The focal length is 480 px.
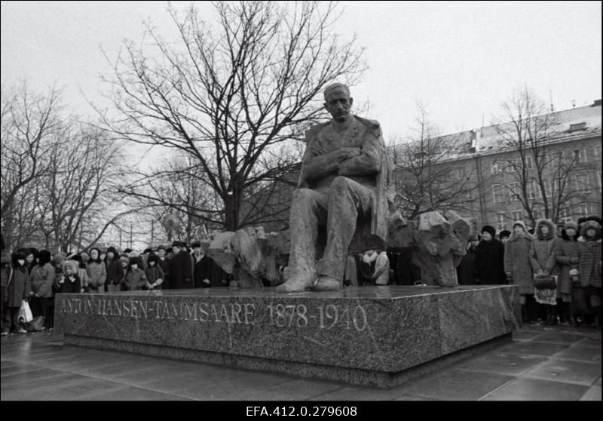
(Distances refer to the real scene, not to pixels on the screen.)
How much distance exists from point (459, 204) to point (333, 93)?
1586 centimetres

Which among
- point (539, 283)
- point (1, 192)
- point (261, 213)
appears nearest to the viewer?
point (539, 283)

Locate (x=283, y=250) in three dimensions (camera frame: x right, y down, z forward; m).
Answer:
(-0.22, 0.51, 6.12)

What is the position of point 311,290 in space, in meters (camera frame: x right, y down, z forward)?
(0.09, 0.70, 4.22)

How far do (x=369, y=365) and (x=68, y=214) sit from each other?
2076 cm

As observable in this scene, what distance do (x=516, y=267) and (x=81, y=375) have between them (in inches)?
254

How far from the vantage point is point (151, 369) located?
3902mm

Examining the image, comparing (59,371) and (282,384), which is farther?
(59,371)

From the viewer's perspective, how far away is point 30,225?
1802 centimetres

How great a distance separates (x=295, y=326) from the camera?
346 cm

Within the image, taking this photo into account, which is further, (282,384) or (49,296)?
(49,296)

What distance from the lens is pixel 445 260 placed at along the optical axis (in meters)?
5.25

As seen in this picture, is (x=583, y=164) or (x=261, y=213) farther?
(x=583, y=164)

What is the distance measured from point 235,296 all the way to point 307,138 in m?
2.33

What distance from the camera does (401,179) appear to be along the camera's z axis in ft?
63.9

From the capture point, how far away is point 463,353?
400cm

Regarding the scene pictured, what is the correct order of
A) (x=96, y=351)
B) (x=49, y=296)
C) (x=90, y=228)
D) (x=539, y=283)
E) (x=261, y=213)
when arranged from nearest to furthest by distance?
(x=96, y=351), (x=539, y=283), (x=49, y=296), (x=261, y=213), (x=90, y=228)

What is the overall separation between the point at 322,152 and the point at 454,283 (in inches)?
79.3

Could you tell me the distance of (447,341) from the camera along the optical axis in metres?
3.53

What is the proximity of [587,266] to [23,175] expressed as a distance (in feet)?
59.6

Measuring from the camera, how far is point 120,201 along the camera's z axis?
39.7ft

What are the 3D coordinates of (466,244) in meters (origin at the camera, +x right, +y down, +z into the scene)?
(1.80, 0.37, 5.27)

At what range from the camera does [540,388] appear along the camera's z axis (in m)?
2.98
